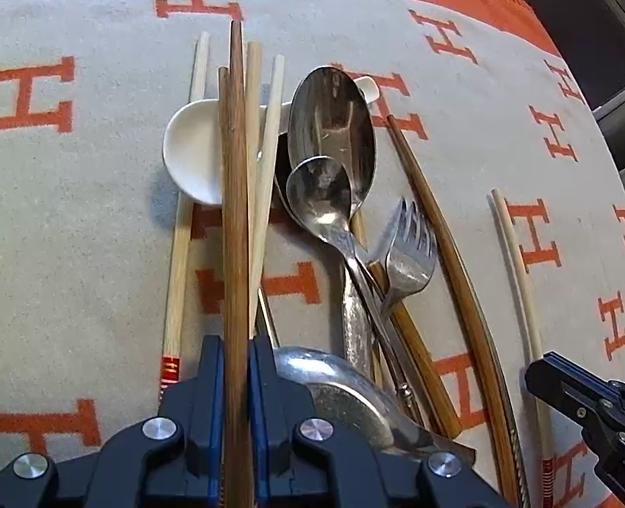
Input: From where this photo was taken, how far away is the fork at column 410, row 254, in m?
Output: I'd estimate 0.163 m.
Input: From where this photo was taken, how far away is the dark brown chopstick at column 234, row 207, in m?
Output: I'd estimate 0.130 m.
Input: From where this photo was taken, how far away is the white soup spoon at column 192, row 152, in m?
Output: I'd estimate 0.137 m.
